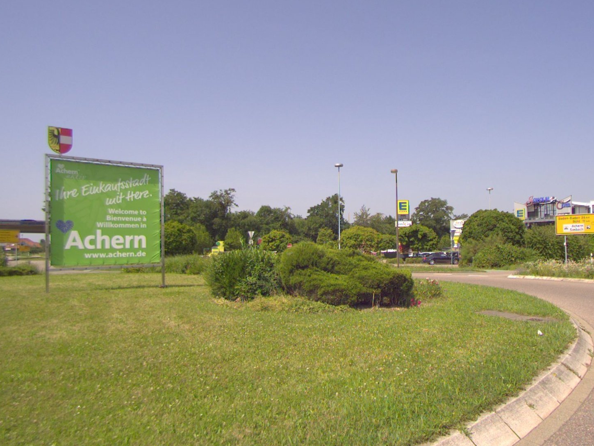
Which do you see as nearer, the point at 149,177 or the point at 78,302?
the point at 78,302

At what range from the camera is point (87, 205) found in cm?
1076

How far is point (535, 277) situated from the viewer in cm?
1924

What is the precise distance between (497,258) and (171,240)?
121 feet

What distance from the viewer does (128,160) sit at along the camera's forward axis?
11.2 meters

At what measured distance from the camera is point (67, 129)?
10.6 metres

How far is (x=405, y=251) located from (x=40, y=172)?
50035 millimetres

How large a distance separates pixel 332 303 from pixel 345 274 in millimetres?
789

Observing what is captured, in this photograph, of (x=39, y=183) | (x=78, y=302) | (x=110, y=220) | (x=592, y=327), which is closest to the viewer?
(x=592, y=327)

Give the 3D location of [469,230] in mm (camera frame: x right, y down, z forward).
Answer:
(16970, 705, 38271)

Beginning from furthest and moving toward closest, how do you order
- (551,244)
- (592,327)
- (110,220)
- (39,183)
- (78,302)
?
(551,244) → (110,220) → (39,183) → (78,302) → (592,327)

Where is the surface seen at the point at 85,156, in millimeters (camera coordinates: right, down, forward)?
(-5286, -1605, 10747)

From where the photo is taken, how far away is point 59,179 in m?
10.5

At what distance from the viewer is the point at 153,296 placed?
921cm

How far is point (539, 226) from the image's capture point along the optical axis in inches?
1393

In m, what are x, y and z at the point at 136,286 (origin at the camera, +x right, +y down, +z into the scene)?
(-4.14, 1.59, 10.92)

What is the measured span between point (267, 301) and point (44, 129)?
676 cm

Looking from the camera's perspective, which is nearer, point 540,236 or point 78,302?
point 78,302

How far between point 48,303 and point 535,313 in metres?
9.52

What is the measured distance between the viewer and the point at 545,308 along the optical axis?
781 cm

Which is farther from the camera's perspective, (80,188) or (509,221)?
(509,221)

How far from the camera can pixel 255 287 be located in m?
9.59

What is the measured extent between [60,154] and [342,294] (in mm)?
7614
